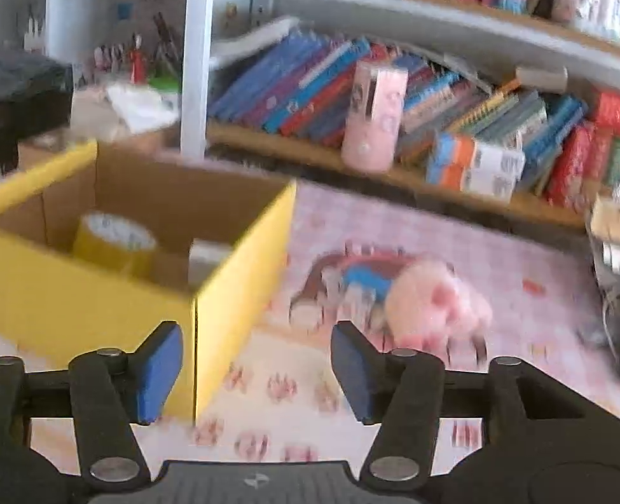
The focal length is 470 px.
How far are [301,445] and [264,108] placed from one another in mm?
631

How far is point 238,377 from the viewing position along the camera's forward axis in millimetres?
382

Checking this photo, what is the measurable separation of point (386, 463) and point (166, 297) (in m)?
0.231

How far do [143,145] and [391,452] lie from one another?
2.516 ft

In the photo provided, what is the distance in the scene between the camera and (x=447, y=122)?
0.739 m

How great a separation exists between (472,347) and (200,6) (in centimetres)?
63.3

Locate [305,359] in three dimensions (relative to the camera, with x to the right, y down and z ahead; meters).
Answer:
(-0.003, 0.095, 0.415)

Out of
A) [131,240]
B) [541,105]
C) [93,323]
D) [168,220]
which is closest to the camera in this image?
[93,323]

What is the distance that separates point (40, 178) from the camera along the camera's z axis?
1.322 ft

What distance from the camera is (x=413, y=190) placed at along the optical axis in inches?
32.22

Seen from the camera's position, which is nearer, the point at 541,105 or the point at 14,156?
the point at 541,105

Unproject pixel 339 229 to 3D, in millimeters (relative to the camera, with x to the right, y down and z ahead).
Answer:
(40, -31, 640)

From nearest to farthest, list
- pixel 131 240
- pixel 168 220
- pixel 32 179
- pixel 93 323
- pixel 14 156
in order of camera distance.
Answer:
pixel 93 323 < pixel 32 179 < pixel 131 240 < pixel 168 220 < pixel 14 156

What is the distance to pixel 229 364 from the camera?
38.4cm

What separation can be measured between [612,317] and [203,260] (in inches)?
18.67

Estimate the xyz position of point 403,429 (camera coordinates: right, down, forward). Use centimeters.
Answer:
(1.5, 2.8, 6.9)

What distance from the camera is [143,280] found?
0.448 meters

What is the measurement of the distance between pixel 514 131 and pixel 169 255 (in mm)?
571

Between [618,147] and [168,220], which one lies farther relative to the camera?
[618,147]

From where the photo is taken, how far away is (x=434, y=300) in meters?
0.409

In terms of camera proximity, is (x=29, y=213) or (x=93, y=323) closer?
(x=93, y=323)

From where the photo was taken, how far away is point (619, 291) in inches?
19.33

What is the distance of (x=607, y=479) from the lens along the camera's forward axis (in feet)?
0.169
